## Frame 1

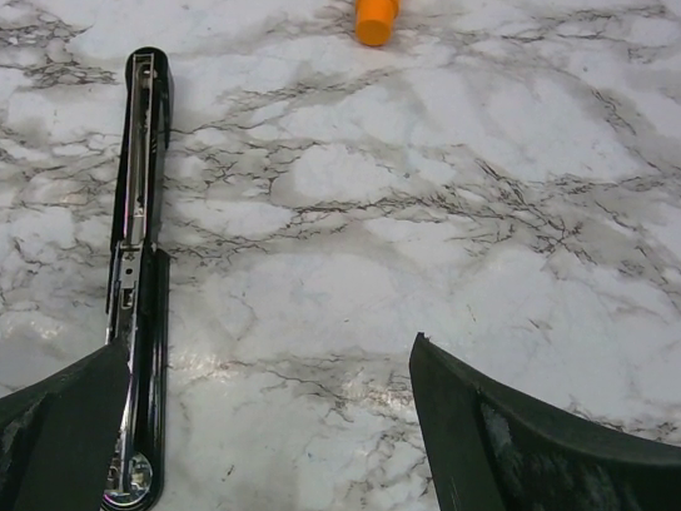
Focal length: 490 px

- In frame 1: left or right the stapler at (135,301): Left.
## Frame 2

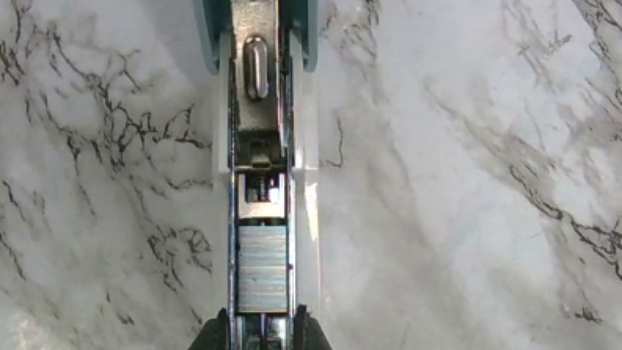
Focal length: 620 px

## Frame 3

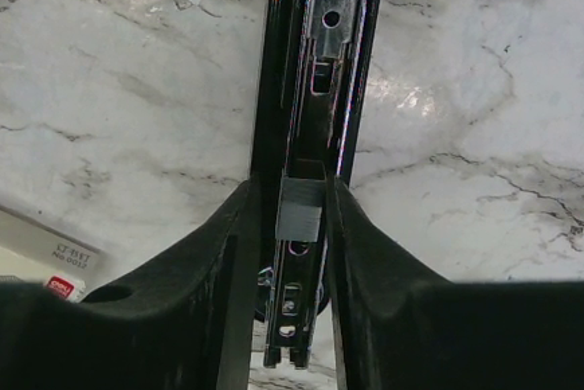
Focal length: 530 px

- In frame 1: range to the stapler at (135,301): 0.274m.
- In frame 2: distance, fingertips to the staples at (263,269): 0.017m.
